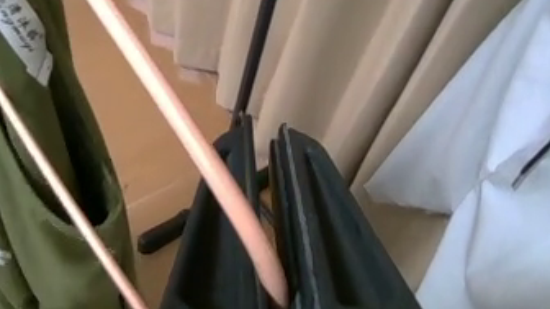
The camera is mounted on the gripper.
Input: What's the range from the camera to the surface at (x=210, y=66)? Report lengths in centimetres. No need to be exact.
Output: 130 centimetres.
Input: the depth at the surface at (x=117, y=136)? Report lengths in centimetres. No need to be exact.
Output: 125 centimetres.
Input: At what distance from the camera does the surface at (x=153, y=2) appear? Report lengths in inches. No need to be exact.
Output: 52 inches.
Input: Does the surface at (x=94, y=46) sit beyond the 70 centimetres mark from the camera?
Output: Yep.
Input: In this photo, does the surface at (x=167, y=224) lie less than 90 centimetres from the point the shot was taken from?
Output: Nope.
